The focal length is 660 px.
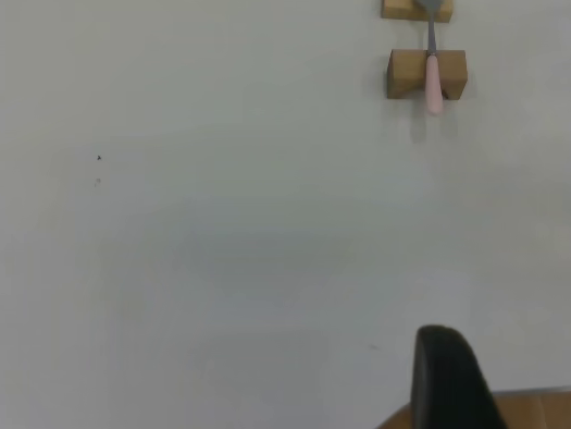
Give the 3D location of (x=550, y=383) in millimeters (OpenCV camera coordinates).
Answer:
(177, 113, 445)

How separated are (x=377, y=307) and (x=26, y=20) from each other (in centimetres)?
39.4

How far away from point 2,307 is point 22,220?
6.8 centimetres

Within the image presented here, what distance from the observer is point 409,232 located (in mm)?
497

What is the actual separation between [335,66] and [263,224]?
15.8cm

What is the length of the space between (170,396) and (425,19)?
376 mm

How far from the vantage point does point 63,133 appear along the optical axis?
0.540 metres

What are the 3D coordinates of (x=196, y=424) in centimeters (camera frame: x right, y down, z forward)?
(-5.9, 13.8, 44.0)

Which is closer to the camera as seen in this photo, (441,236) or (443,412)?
(443,412)

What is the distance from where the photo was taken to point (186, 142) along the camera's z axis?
1.755 ft

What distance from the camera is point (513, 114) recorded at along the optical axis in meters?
0.541

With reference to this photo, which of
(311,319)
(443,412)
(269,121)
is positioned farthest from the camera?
(269,121)

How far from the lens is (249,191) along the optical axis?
1.689 feet

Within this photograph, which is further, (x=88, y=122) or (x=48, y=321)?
(x=88, y=122)

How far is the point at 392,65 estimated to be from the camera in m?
0.529

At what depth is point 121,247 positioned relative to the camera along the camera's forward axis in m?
0.496

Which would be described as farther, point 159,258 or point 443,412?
point 159,258

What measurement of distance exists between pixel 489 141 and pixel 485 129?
0.012m

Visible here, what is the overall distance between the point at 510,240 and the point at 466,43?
185 millimetres

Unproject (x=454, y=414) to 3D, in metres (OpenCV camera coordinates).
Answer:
(0.023, 0.028, 0.093)

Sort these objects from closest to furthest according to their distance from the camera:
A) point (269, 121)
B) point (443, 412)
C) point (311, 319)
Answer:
1. point (443, 412)
2. point (311, 319)
3. point (269, 121)

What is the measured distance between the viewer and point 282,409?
44.2 cm

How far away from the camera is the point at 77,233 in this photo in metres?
0.501
